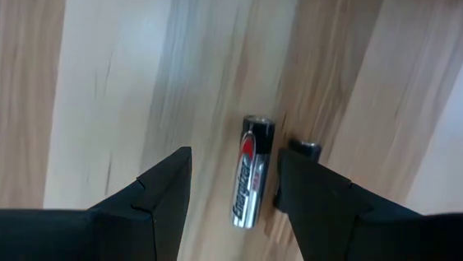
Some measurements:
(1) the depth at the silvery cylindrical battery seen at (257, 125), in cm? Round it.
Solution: ~11 cm
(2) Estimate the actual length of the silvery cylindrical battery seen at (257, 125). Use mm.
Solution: ~51 mm
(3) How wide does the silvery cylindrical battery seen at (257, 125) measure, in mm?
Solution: ~13 mm
